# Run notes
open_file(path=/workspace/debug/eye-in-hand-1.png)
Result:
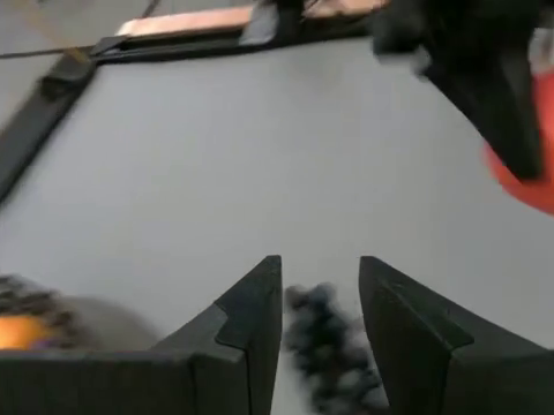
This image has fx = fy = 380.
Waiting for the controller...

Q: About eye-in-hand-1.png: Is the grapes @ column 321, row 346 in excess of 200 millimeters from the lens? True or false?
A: true
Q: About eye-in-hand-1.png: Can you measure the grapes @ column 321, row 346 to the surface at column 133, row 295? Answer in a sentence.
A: The distance of the grapes @ column 321, row 346 from the surface at column 133, row 295 is about 209 millimeters.
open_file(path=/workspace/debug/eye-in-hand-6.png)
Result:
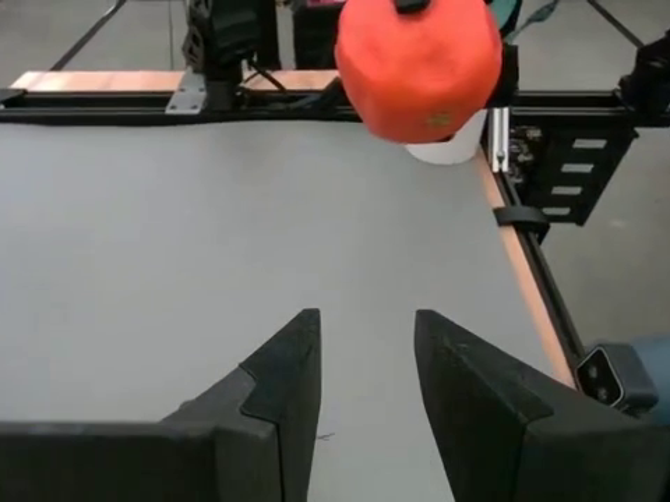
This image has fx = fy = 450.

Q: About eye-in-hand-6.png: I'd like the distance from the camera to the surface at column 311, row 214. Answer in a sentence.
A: The surface at column 311, row 214 has a depth from the camera of 516 millimeters.
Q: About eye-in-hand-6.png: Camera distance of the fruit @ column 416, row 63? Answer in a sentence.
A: Judging by eye, the fruit @ column 416, row 63 is 173 millimeters from the camera.
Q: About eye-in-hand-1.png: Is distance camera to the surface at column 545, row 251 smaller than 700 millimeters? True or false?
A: true
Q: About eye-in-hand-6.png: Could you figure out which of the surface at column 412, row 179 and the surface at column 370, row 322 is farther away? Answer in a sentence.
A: Of the pair the surface at column 412, row 179 and the surface at column 370, row 322, the one farther out is the surface at column 412, row 179.
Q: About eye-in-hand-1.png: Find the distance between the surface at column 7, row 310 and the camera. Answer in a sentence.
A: The estimated depth of the surface at column 7, row 310 from the camera is 297 millimeters.
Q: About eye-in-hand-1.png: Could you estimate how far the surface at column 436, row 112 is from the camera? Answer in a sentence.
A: The surface at column 436, row 112 sits 465 millimeters from the camera.
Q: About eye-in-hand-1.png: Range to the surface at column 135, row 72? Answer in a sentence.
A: The surface at column 135, row 72 has a depth from the camera of 661 millimeters.
